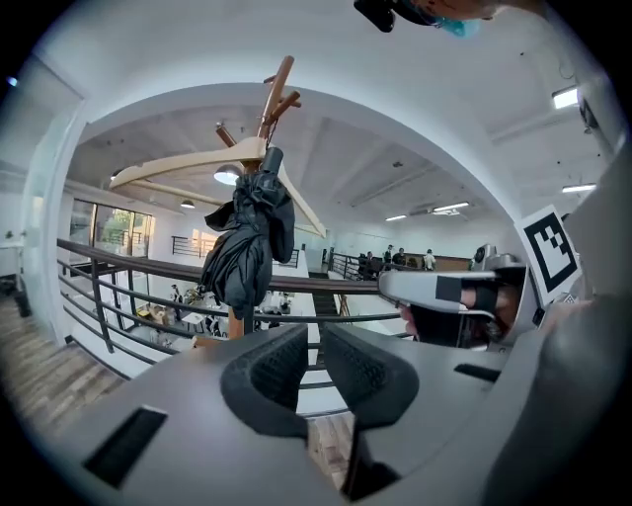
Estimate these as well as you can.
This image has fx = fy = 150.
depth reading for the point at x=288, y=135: 2.793 m
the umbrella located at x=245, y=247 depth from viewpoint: 0.172 m
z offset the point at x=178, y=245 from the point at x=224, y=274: 5.151 m
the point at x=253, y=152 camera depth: 0.233 m
